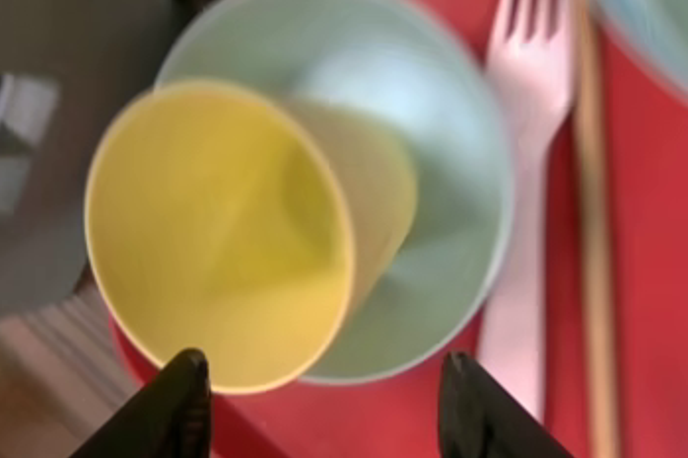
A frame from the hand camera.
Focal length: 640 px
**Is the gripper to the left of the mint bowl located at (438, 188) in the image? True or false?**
true

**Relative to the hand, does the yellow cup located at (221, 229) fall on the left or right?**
left

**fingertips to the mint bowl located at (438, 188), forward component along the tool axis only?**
12.1 centimetres

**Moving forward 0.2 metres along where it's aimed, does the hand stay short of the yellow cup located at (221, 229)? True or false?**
false

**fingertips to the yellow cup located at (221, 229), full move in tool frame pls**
3.2 centimetres to the left, 3.4 centimetres down, 9.6 centimetres forward

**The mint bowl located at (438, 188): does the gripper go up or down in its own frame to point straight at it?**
down

